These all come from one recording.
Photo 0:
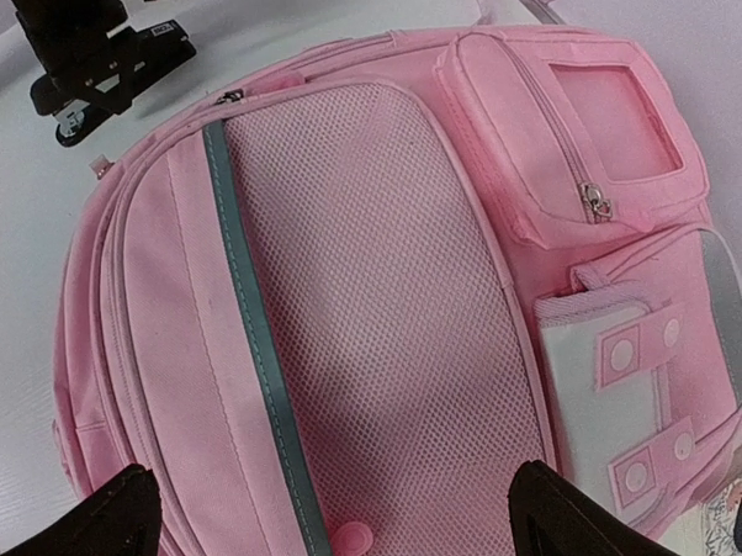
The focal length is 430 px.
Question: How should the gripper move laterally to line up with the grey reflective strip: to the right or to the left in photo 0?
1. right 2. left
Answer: 2

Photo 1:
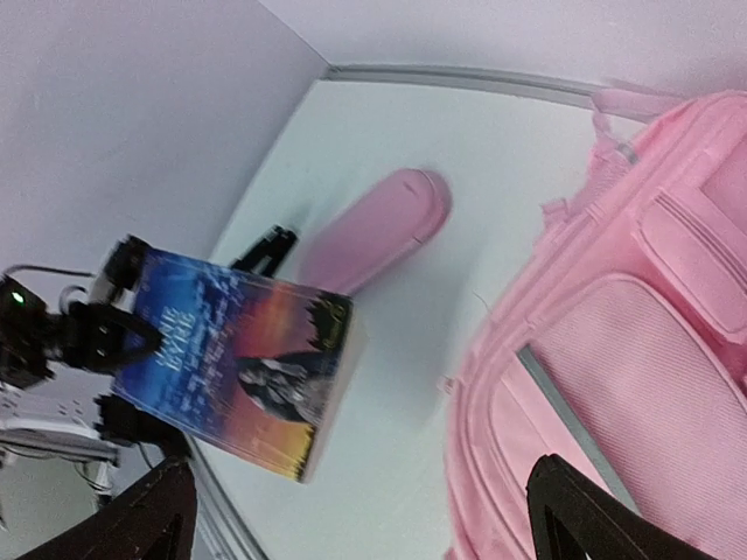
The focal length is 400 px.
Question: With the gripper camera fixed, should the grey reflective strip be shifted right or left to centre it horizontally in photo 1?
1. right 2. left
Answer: 2

